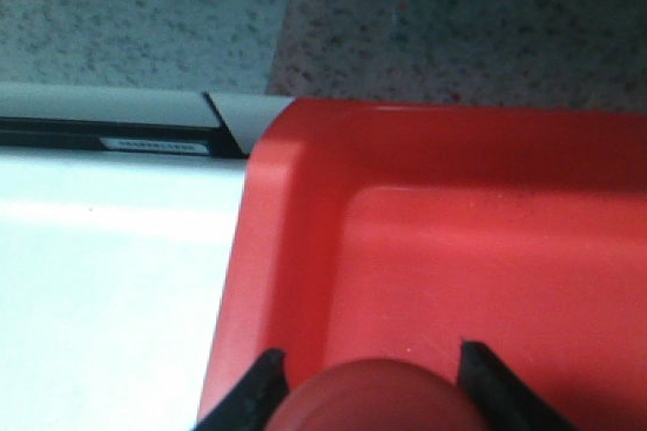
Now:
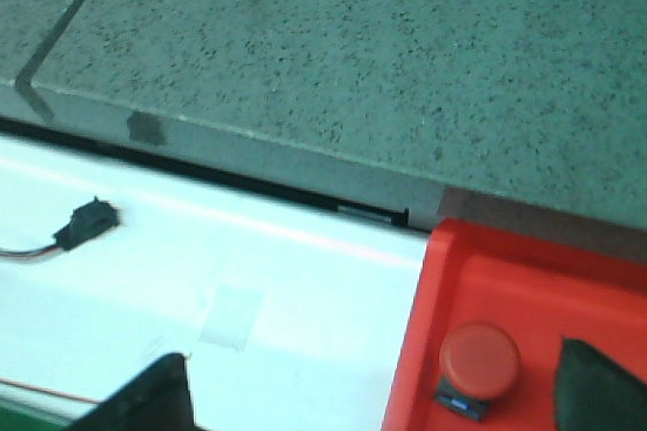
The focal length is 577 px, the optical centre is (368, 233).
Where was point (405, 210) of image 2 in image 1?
[221, 120]
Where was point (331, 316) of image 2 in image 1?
[85, 360]
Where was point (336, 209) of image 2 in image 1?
[103, 147]
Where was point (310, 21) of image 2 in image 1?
out of view
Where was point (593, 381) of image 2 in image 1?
on the gripper
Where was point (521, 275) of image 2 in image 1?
[464, 207]
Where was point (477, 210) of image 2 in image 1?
[301, 54]
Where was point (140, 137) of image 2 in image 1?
out of view
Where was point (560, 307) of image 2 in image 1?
[552, 258]
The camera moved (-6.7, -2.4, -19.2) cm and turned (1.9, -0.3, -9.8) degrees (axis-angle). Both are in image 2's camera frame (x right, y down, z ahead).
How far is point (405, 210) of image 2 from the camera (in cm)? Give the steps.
Match in image 1: (221, 120)
Lens distortion: small
Without the rotation = (221, 120) rotated by (-1.9, 0.3, 9.8) degrees = (245, 117)
Shift in x = 245 − 405 = -160 px
Pixels from centre = 245 − 368 = -123 px
Depth = (focal length × move right − pixels from centre × move ahead) / shift = (577 × (-6.7) − (-123) × (-19.2)) / (-160) = (-3865.9 − 2361.6) / (-160) = -6227.5 / (-160) = 38.9 cm
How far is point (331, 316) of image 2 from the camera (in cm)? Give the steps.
Match in image 1: (85, 360)
Lens distortion: small
Without the rotation = (85, 360) rotated by (-1.9, 0.3, 9.8) degrees = (68, 330)
Shift in x = 68 − 331 = -263 px
Pixels from centre = 68 − 368 = -300 px
Depth = (focal length × move right − pixels from centre × move ahead) / shift = (577 × (-6.7) − (-300) × (-19.2)) / (-263) = (-3865.9 − 5760) / (-263) = -9625.9 / (-263) = 36.6 cm
